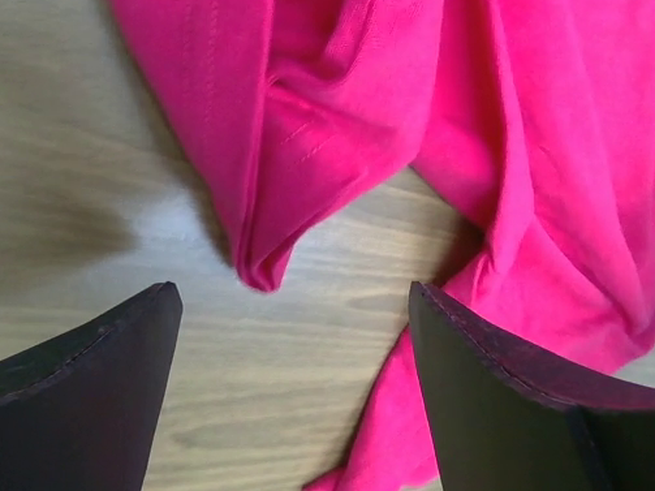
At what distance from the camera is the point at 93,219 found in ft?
0.49

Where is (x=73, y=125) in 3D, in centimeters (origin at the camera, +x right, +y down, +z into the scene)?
(-7.0, -3.3, 13.7)

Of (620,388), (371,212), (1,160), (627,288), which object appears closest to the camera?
(620,388)

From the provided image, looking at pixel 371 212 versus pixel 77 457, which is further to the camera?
pixel 371 212

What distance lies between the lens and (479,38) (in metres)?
0.19

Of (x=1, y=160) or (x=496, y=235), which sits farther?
(x=496, y=235)

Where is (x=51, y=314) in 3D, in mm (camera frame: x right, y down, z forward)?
(-86, 21, 155)

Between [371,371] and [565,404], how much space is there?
0.19 m

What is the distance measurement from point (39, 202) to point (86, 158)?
18mm

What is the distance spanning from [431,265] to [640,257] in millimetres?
193

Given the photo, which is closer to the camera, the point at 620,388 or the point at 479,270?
the point at 620,388

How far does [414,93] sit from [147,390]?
0.378 feet

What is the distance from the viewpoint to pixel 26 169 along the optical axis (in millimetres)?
136

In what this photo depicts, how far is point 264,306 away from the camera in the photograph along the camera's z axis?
0.658 feet

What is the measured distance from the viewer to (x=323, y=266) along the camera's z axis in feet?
0.68

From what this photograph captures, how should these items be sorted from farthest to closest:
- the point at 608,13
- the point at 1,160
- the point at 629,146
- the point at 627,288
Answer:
the point at 627,288
the point at 629,146
the point at 608,13
the point at 1,160

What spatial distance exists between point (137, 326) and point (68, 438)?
35mm

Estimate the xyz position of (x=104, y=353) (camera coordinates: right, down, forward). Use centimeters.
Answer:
(-4.3, 2.1, 9.8)

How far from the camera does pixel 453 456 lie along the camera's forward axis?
0.11 metres

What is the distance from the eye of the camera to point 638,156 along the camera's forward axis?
0.30 meters

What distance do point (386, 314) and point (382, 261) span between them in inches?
1.19

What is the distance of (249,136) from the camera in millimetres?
144

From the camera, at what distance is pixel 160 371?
0.439 feet
